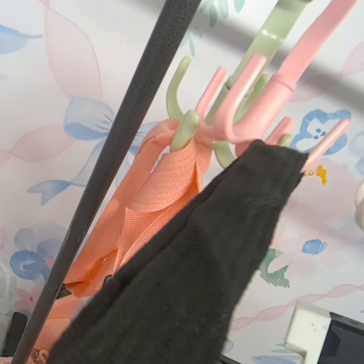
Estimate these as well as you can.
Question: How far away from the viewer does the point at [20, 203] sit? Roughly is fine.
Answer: 44cm

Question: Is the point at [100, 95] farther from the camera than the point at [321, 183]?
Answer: no

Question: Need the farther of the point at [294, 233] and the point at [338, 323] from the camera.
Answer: the point at [294, 233]

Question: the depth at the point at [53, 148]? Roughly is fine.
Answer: 41cm

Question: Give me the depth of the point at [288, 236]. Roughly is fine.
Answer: 55cm

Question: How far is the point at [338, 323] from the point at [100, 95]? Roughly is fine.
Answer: 29cm

